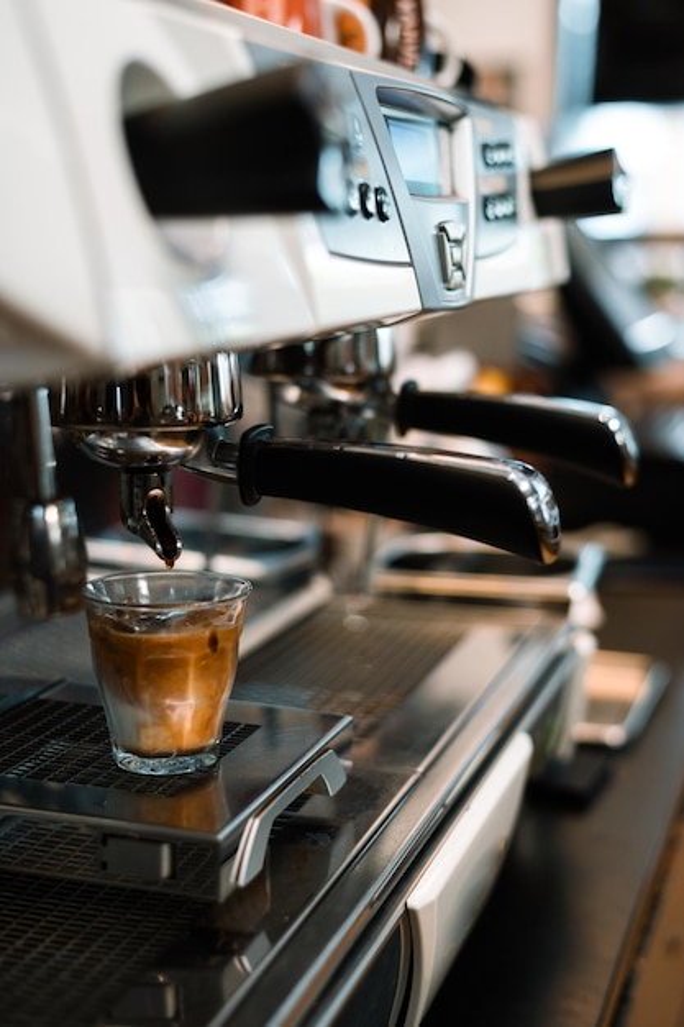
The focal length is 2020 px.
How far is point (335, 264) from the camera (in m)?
0.661
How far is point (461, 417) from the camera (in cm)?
93.1
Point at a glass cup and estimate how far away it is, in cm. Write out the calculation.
Location: (166, 663)
Edge pixels: (163, 773), (168, 571)
Apparent span = √((168 − 163)² + (773 − 571)²) = 202 px
Real span ≈ 7.2 cm
Depth = focal length × real span ÷ apparent span = 2020 × 7.2 ÷ 202 = 72.0 cm
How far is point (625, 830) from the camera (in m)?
1.050
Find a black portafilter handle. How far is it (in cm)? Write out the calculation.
Location: (405, 488)
Edge pixels: (215, 451), (556, 517)
Apparent span = √((556 − 215)² + (517 − 451)²) = 347 px
Real span ≈ 12.8 cm
Depth = focal length × real span ÷ apparent span = 2020 × 12.8 ÷ 347 = 74.5 cm
